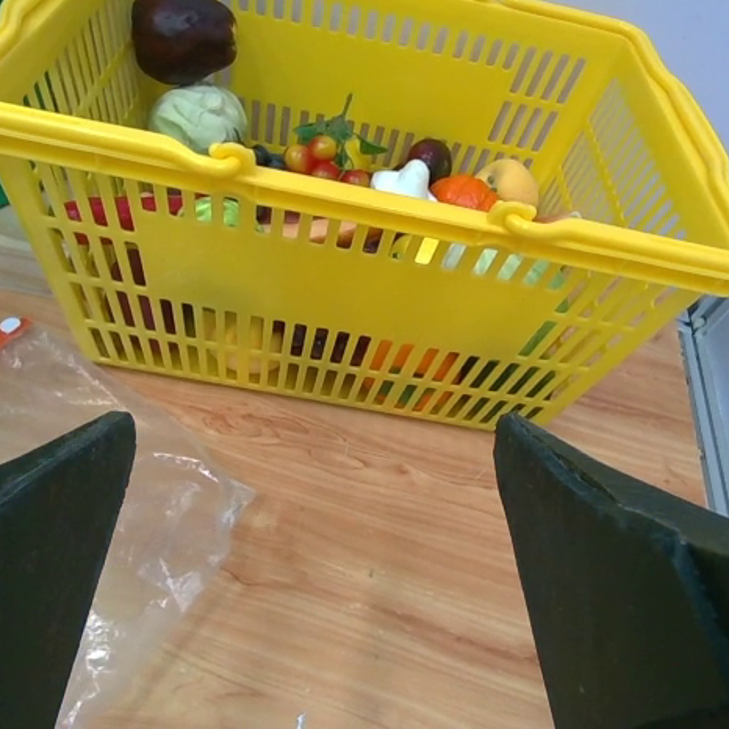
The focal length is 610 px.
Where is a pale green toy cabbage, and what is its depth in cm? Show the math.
Pixel: (202, 118)
Endpoints: (161, 96), (243, 136)
Size in the image = √((243 − 161)² + (136 − 96)²) = 91 px
Real size ≈ 7.4 cm
Distance from the camera = focal length × real size ÷ size in the image = 610 × 7.4 ÷ 91 = 49.6 cm
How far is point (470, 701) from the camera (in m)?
0.383
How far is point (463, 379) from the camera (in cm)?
44.9
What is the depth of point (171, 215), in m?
0.342
